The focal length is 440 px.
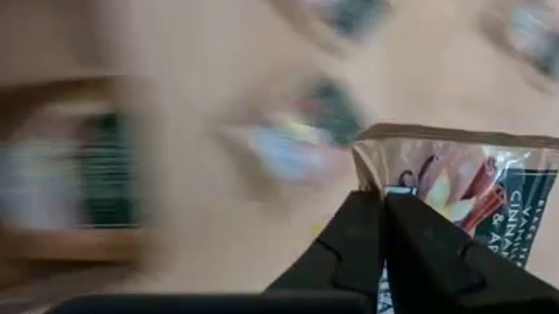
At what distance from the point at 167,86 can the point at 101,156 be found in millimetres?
47

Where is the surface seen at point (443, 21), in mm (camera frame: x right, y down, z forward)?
(115, -95, 292)

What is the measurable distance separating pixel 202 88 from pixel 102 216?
0.079 metres

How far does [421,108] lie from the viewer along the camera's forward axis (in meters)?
0.279

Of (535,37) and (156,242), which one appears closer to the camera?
(156,242)

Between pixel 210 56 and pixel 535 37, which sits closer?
pixel 210 56

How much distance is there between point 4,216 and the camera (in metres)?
0.212

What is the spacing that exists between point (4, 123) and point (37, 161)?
0.022 meters

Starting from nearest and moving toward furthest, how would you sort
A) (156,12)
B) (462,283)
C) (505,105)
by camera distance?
1. (462,283)
2. (156,12)
3. (505,105)

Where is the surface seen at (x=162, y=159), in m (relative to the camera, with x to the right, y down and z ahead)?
(-0.058, 0.001, 0.233)

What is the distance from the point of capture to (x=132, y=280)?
22.4cm

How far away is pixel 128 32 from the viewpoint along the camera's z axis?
23.5 centimetres

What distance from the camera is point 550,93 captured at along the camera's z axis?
31.2 centimetres

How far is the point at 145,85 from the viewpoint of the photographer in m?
0.235

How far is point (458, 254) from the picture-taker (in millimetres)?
68

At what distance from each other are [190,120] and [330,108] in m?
0.079

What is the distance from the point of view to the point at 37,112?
0.724ft

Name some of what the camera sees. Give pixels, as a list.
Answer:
- sachet (477,195)
